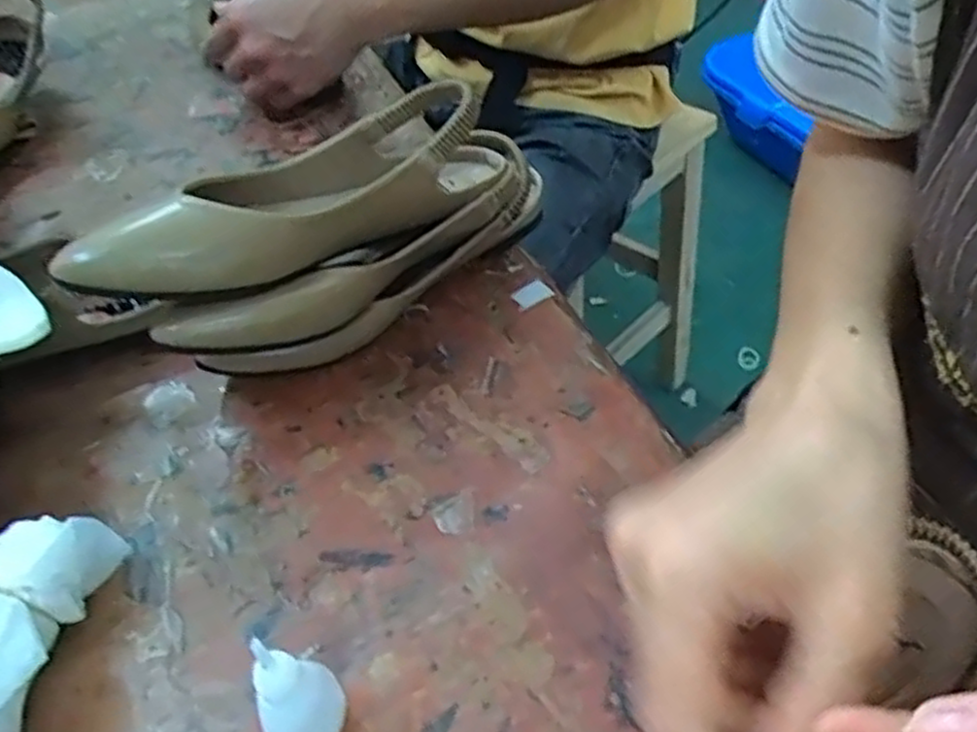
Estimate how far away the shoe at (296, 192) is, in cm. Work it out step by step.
Edges: (53, 279), (477, 104)
Real size across the line of sight ≈ 23.6 cm
Size in pixels = √((477 - 53)² + (279 - 104)²) = 459 px
Focal length ≈ 770 px
Distance from the camera = focal length × real size / size in pixels = 770 × 23.6 / 459 = 39.6 cm
